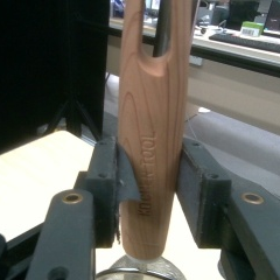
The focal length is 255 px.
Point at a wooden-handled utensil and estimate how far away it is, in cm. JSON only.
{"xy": [153, 146], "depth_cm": 9.1}
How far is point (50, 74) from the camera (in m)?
1.29
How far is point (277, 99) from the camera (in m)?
1.41
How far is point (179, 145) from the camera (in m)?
0.09
